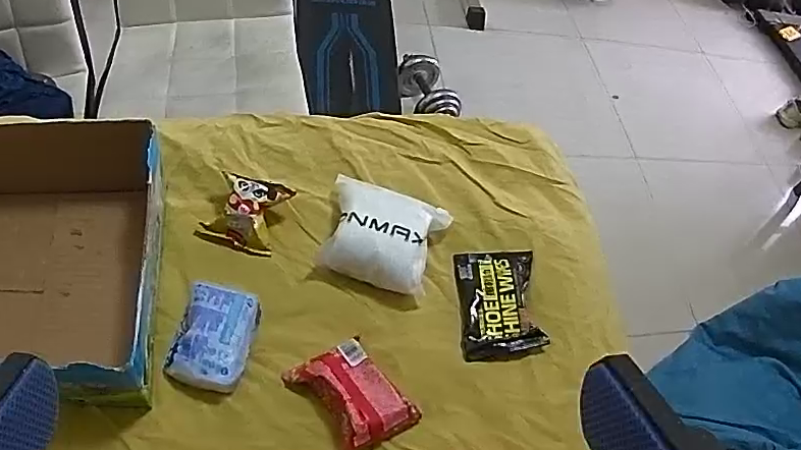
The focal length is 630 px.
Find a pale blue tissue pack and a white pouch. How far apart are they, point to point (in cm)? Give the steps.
Pale blue tissue pack: pixel (213, 335), depth ≈ 53.2 cm
White pouch: pixel (379, 247), depth ≈ 58.0 cm
Offset across the image ≈ 16.5 cm
Depth offset = 58.0 - 53.2 = 4.8 cm
Distance = √(offset across the image² + depth offset²) = √(16.5² + 4.8²) = 17.2 cm
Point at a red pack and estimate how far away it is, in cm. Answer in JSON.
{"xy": [353, 395], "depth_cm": 50.1}
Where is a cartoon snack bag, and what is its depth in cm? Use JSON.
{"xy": [247, 208], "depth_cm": 60.6}
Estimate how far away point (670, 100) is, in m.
1.886
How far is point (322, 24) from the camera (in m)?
1.743
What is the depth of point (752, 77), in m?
2.014
